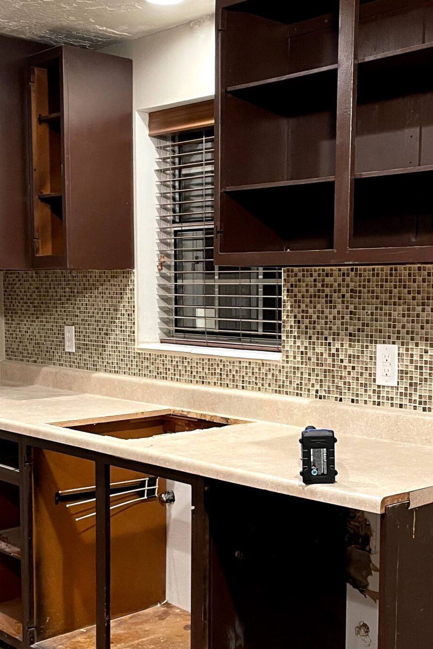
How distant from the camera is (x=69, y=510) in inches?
127

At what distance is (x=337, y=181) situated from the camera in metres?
2.48

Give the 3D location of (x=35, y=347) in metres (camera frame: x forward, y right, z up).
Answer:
(4.30, -0.86, -0.11)

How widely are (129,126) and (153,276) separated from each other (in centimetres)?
60

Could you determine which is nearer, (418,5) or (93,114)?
(418,5)

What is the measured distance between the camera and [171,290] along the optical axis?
3.80 m

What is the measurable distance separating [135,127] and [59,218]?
481 mm

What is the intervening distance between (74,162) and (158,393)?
94cm

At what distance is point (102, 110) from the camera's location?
3.60m

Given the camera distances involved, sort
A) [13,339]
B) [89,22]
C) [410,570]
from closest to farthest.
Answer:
[410,570], [89,22], [13,339]

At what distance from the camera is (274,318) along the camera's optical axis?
11.0 ft

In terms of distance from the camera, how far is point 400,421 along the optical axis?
268cm

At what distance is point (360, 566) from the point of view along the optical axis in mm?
2795

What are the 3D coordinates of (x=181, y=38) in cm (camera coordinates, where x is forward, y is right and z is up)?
(348, -13, 107)

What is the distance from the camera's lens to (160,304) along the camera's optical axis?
380 centimetres

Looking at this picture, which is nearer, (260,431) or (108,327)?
(260,431)

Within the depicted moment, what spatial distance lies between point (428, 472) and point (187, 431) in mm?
1158

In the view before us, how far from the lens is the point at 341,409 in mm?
2878

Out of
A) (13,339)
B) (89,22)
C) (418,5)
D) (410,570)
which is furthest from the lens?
(13,339)

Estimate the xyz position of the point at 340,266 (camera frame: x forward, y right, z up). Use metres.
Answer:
(2.77, 0.38, 0.18)

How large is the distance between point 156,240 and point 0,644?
1.73 metres

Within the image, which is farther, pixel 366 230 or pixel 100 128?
pixel 100 128

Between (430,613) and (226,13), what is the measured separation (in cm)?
185
